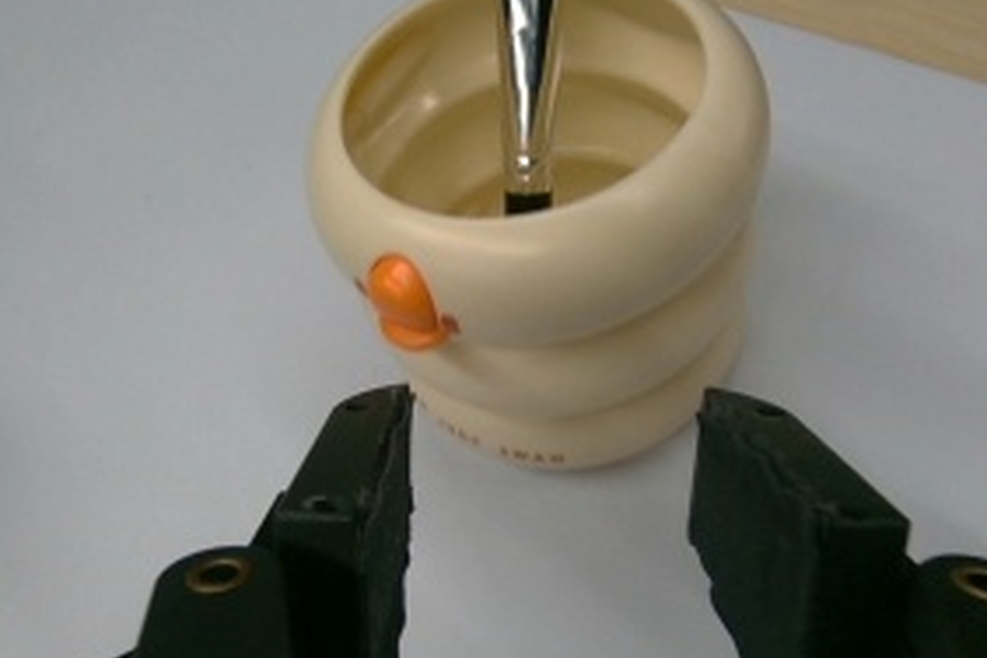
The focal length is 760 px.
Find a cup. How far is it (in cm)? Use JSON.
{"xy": [558, 309], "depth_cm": 14.9}
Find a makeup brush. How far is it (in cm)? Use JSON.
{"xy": [526, 12], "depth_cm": 17.1}
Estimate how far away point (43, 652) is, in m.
0.23
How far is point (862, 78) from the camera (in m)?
0.27
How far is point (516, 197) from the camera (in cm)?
18.9
